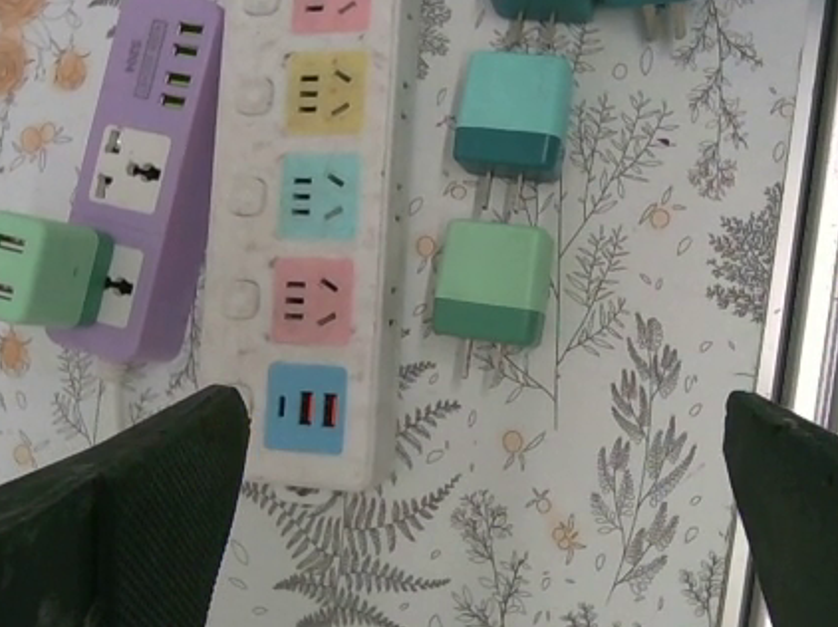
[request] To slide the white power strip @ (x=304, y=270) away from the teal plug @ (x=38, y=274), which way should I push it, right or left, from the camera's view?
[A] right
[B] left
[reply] [A] right
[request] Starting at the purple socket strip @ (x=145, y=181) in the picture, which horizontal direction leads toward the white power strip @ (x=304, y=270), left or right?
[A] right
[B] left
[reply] [A] right
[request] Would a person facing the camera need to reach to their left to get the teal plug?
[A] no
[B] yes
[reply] [A] no
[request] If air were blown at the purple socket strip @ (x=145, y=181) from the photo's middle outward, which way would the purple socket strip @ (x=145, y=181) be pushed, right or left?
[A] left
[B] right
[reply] [A] left
